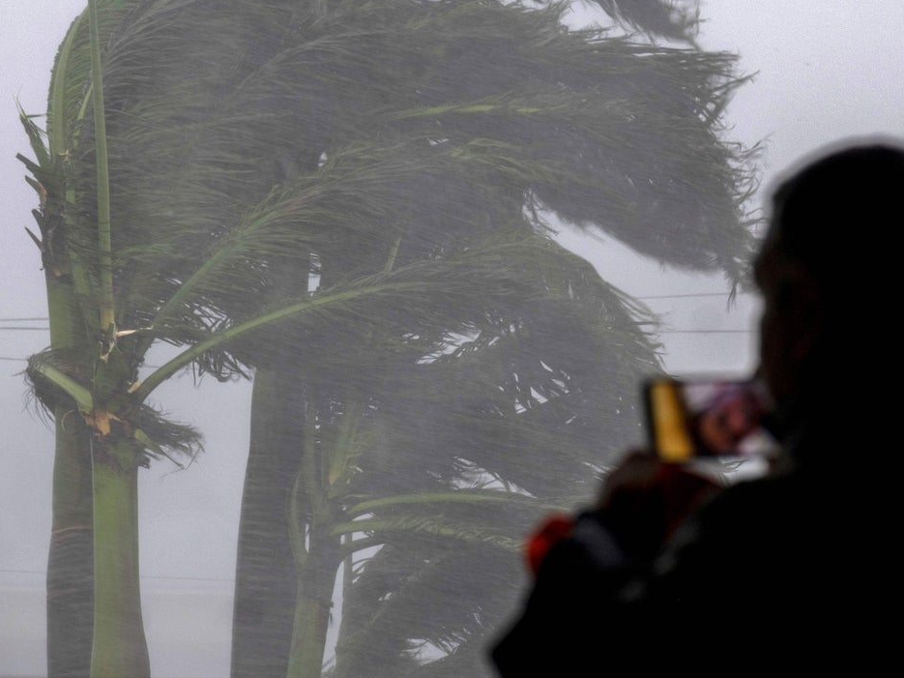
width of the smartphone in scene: 0.08 meters
